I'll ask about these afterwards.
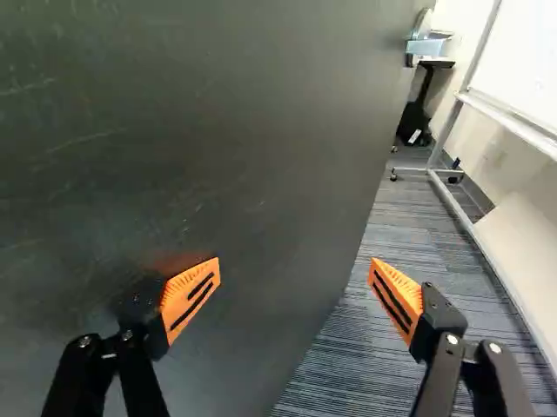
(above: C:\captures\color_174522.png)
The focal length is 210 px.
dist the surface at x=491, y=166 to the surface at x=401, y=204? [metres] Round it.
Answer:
0.6
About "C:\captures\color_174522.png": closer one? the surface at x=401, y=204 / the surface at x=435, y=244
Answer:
surface at x=435, y=244
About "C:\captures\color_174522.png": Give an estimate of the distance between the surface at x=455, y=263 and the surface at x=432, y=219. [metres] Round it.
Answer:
0.4
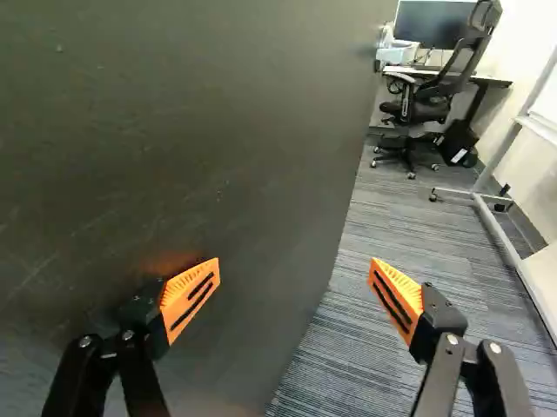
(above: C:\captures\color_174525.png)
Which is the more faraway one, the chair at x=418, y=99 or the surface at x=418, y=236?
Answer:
chair at x=418, y=99
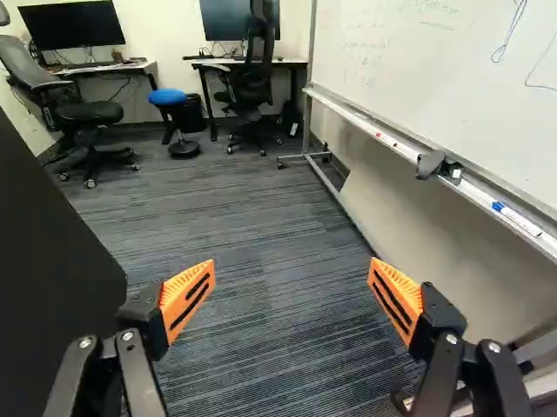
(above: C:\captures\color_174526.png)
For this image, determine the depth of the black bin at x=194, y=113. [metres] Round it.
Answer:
2.6
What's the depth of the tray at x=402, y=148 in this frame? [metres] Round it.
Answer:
0.8
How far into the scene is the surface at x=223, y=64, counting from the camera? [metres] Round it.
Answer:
2.1
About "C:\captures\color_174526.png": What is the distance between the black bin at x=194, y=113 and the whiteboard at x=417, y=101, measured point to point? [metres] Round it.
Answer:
2.7
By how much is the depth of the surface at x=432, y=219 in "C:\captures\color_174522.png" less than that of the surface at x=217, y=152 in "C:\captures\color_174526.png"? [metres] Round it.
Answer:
0.9
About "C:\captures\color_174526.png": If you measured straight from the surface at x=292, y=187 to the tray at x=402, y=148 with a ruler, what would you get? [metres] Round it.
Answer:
1.1
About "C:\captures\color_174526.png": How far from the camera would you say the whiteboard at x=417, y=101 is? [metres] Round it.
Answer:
0.7
